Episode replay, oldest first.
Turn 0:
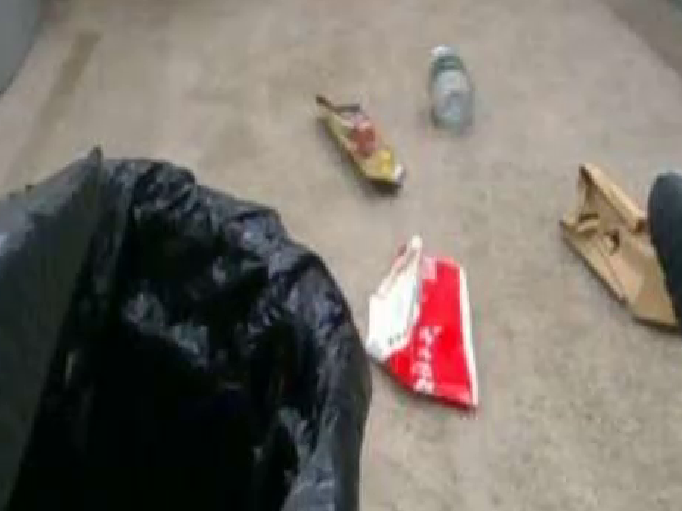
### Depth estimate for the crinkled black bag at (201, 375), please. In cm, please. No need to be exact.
34 cm

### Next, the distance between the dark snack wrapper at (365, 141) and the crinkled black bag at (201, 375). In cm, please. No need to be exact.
65 cm

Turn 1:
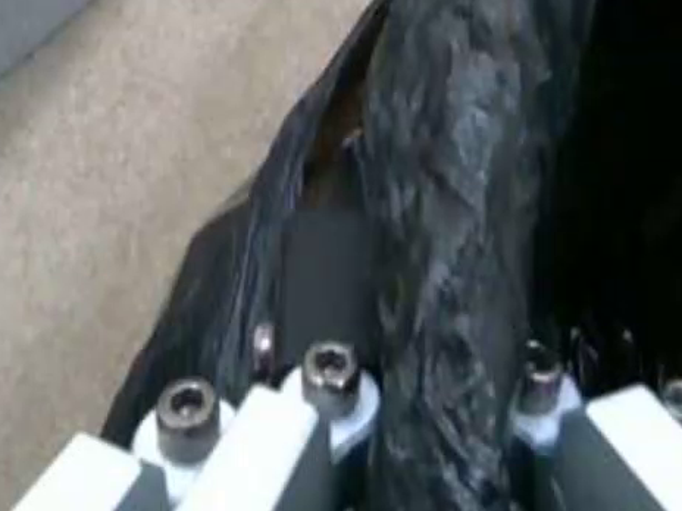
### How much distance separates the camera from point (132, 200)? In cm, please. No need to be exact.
52 cm

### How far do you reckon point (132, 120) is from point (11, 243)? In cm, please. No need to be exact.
11 cm

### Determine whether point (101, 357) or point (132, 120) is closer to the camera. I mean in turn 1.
point (101, 357)

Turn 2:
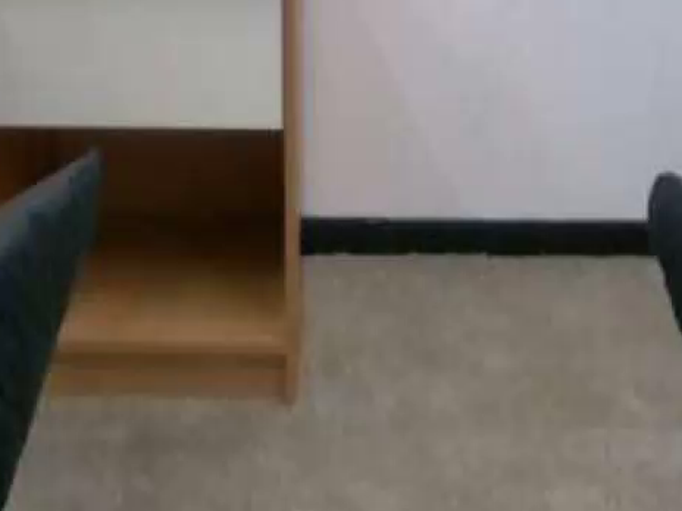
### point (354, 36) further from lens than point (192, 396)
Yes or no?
yes

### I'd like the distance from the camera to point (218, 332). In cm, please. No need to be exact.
90 cm

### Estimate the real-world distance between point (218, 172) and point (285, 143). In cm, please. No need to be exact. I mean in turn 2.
31 cm

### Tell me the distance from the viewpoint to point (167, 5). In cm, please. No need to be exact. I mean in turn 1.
60 cm

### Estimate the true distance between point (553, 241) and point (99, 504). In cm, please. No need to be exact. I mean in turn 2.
77 cm

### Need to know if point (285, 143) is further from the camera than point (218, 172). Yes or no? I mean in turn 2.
no

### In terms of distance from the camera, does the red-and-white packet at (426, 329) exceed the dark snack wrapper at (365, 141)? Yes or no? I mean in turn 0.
no

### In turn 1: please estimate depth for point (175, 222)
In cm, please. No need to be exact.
52 cm

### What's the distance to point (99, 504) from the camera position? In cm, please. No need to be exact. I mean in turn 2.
77 cm

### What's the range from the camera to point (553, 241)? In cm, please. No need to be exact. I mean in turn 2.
119 cm

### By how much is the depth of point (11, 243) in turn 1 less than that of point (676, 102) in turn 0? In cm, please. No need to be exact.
54 cm

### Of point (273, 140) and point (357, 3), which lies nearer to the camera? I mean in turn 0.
point (273, 140)

